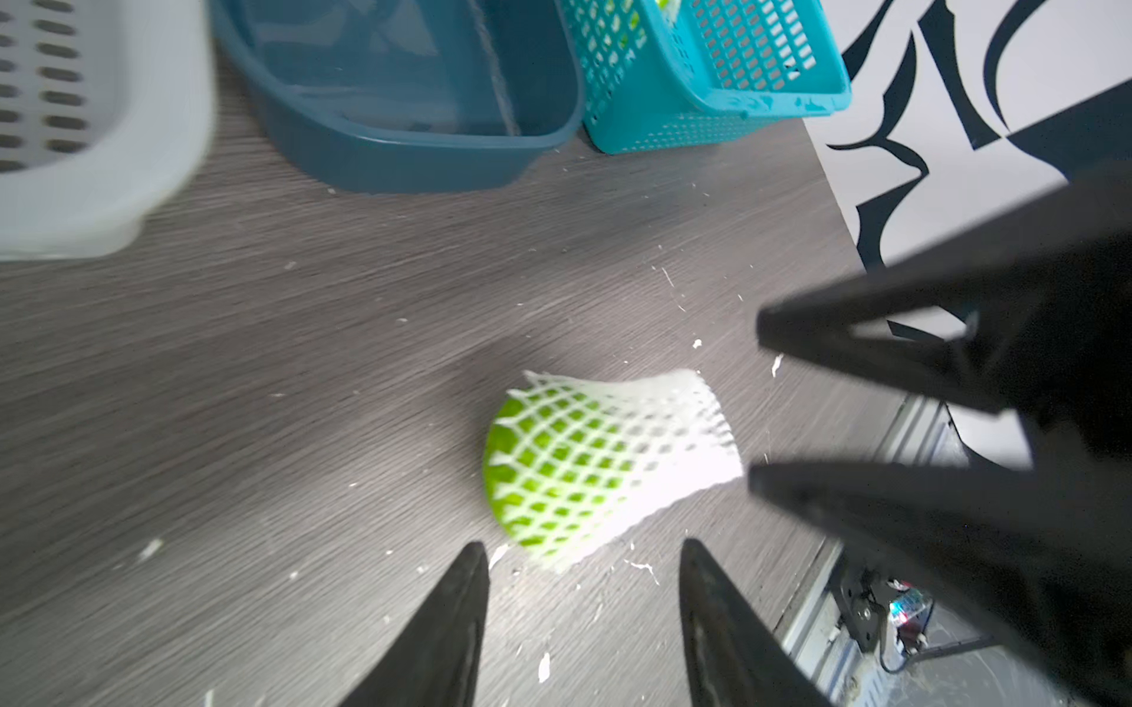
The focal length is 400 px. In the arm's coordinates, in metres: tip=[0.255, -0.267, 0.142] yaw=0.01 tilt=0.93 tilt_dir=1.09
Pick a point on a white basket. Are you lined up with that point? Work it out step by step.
White basket: pixel (108, 94)
Spot straight below the gripper: (441, 520)
Offset right in the picture ≈ -0.107 m
Offset up in the picture ≈ 0.093 m
Picture right, in the arm's axes = (cos(yaw), sin(yaw)) = (cos(0.01), sin(0.01)) = (1.000, 0.010)
Picture up, in the arm's axes = (-sin(yaw), cos(yaw)) = (-0.010, 1.000)
Move = offset right · picture right + offset up · picture up = -0.107 · (1.000, 0.010) + 0.093 · (-0.010, 1.000) = (-0.108, 0.092) m
Goal = tip + move = (0.255, -0.267) + (-0.108, 0.092) = (0.147, -0.175) m
Length of the move = √((-0.108)² + 0.092²) = 0.142 m
Lined up (within 0.02 m)? 0.142 ≥ 0.02, so no
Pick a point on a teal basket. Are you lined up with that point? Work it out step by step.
Teal basket: pixel (693, 82)
Spot straight below the gripper: (441, 520)
Offset right in the picture ≈ 0.085 m
Offset up in the picture ≈ 0.208 m
Picture right, in the arm's axes = (cos(yaw), sin(yaw)) = (cos(0.01), sin(0.01)) = (1.000, 0.010)
Picture up, in the arm's axes = (-sin(yaw), cos(yaw)) = (-0.010, 1.000)
Move = offset right · picture right + offset up · picture up = 0.085 · (1.000, 0.010) + 0.208 · (-0.010, 1.000) = (0.083, 0.209) m
Goal = tip + move = (0.255, -0.267) + (0.083, 0.209) = (0.338, -0.058) m
Length of the move = √(0.083² + 0.209²) = 0.225 m
Lined up (within 0.02 m)? 0.225 ≥ 0.02, so no
